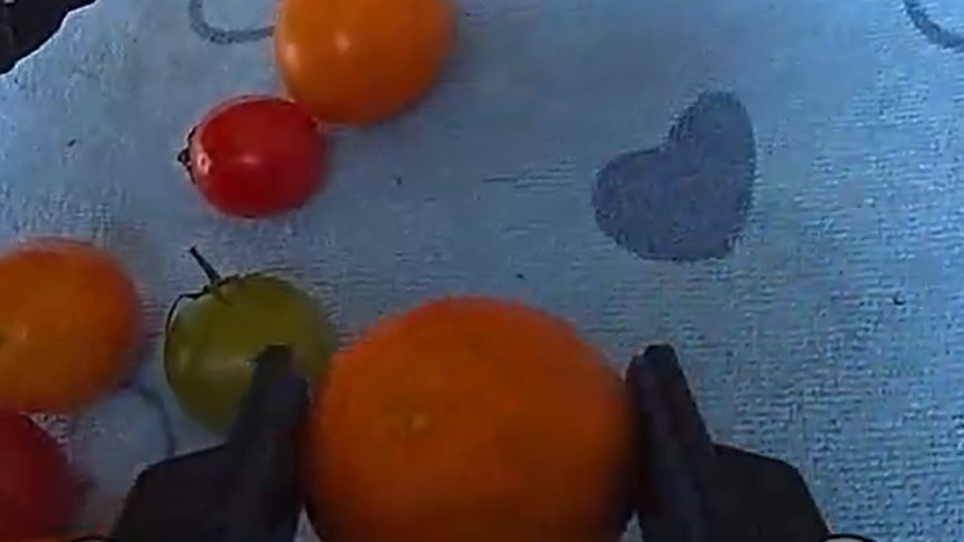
Prompt: Suppose the red cherry tomato near column 256, row 156 gets towed away from the large orange round fruit near column 46, row 320. Which side of the red cherry tomato near column 256, row 156 is at the front, left or right?
[a] left
[b] right
Response: [b]

Prompt: Wiping the photo from its left edge toward its right edge, which gets reached sooner, the red cherry tomato near column 256, row 156 or the large orange round fruit near column 46, row 320?
[a] the large orange round fruit
[b] the red cherry tomato
Response: [a]

Prompt: Treating the picture as a map oriented with north at the top, which is further south: the red cherry tomato near column 256, row 156 or the large orange round fruit near column 46, row 320?
[a] the large orange round fruit
[b] the red cherry tomato
Response: [a]

